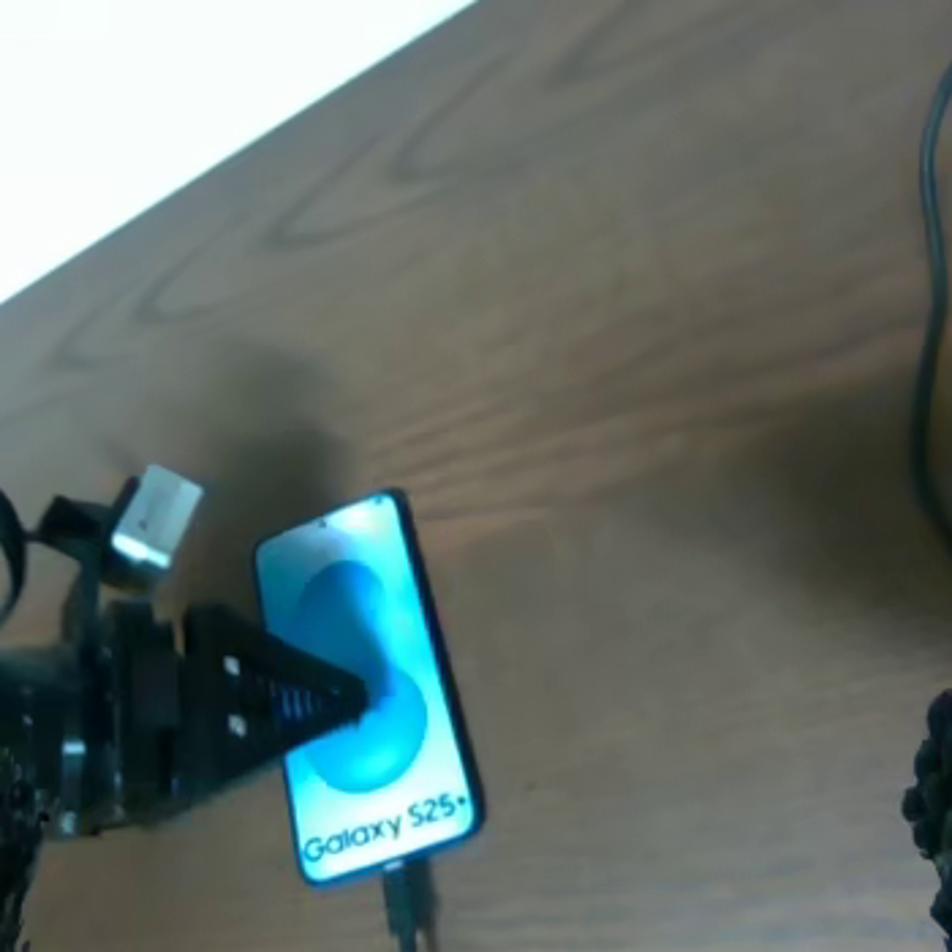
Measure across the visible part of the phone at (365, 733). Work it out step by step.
True size ≈ 15.6 cm
Edges: (312, 523), (397, 858)
Size in the image = √((397 − 312)² + (858 − 523)²) = 346 px
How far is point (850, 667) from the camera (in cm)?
29.2
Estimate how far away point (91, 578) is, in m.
0.345
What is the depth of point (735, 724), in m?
0.303
